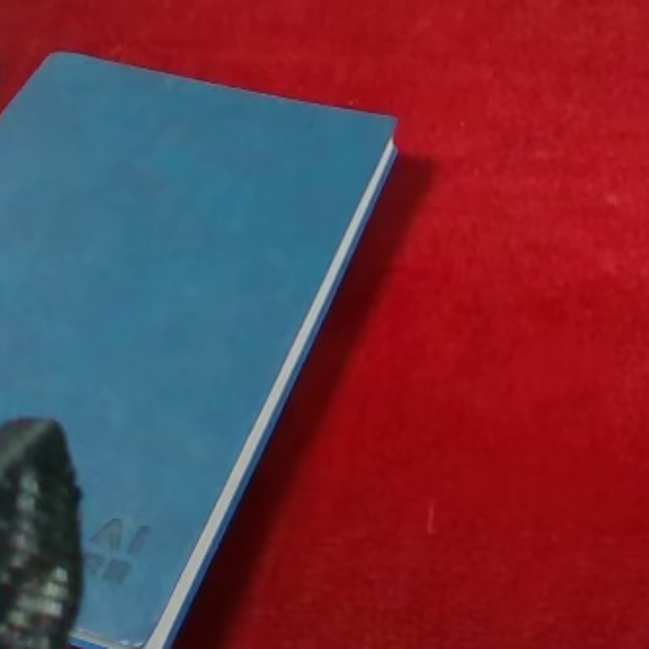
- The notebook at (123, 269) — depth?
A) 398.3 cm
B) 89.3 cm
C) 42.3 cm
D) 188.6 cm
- C
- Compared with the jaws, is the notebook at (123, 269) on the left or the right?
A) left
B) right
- A
